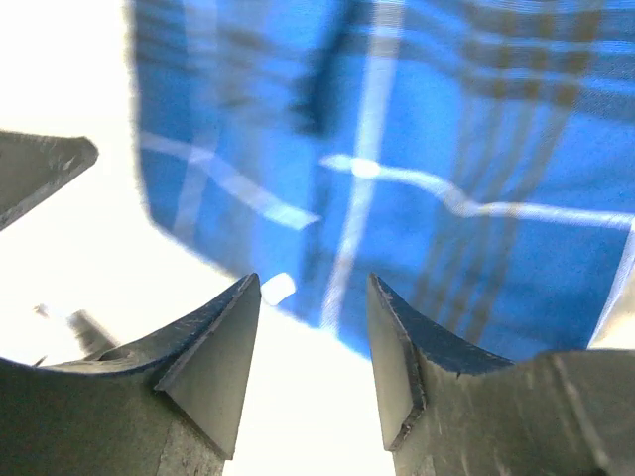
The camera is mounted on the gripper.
I need the distance between the fingertips and the blue cloth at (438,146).
75mm
